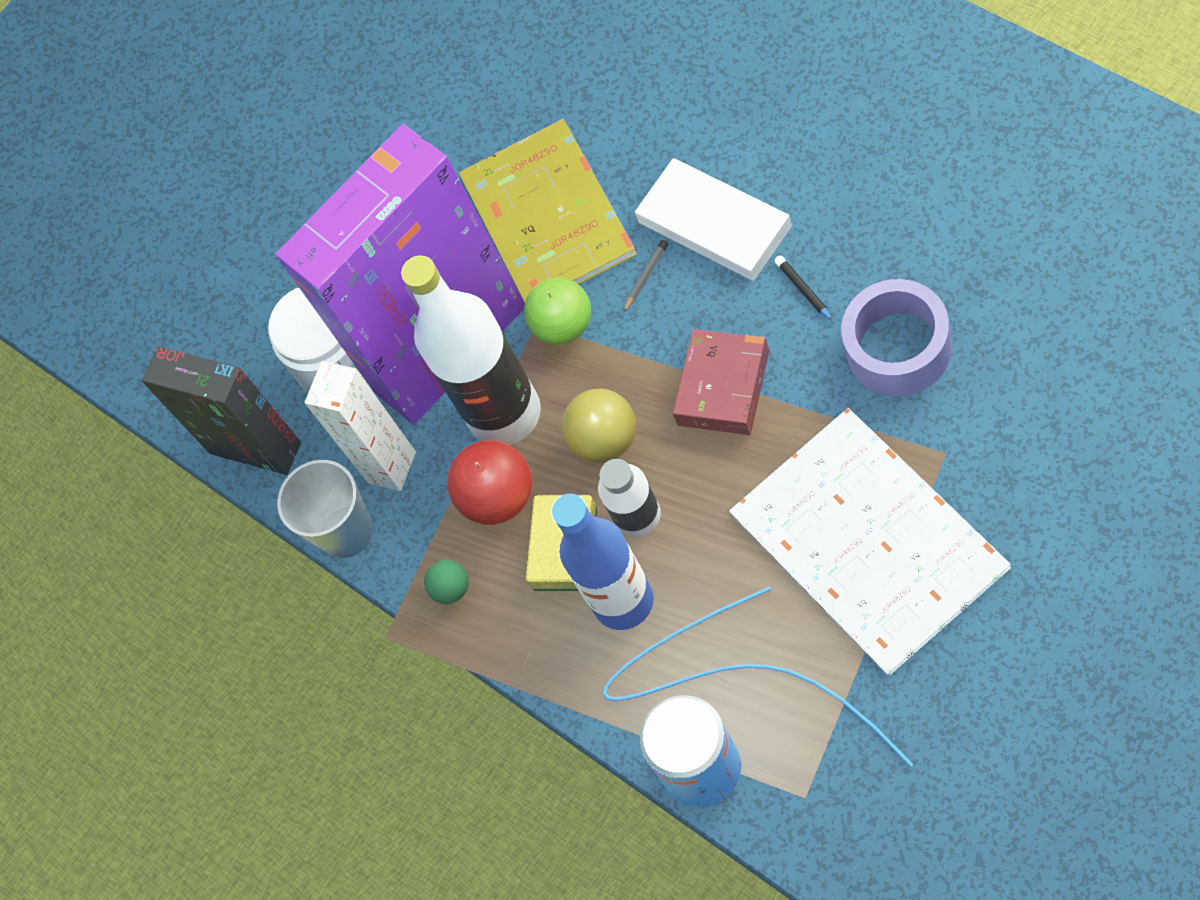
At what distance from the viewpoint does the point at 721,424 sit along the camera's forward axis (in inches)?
83.74

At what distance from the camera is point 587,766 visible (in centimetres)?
270.0

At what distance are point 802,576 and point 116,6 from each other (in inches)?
42.14

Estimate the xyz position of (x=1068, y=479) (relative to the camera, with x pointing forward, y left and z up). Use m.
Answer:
(2.051, -0.435, -0.027)

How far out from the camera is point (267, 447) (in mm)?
2172

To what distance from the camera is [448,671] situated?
278.9 centimetres

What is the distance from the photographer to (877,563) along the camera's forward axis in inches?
80.58

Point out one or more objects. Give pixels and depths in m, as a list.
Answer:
- pen (802, 286): 2.179 m
- bottle (628, 498): 2.049 m

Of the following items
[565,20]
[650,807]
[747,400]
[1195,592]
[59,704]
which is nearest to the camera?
[1195,592]

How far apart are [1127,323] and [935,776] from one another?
477mm

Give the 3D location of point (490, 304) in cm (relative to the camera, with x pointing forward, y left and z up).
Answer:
(219.0, 10.9, 14.4)

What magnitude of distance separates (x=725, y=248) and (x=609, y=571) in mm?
407

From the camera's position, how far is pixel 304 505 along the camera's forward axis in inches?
84.89

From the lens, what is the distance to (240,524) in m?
2.935

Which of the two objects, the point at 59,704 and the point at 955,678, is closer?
the point at 955,678

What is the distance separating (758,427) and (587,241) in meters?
0.275

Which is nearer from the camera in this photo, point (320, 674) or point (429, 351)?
point (429, 351)

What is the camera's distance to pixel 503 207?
228.4 cm
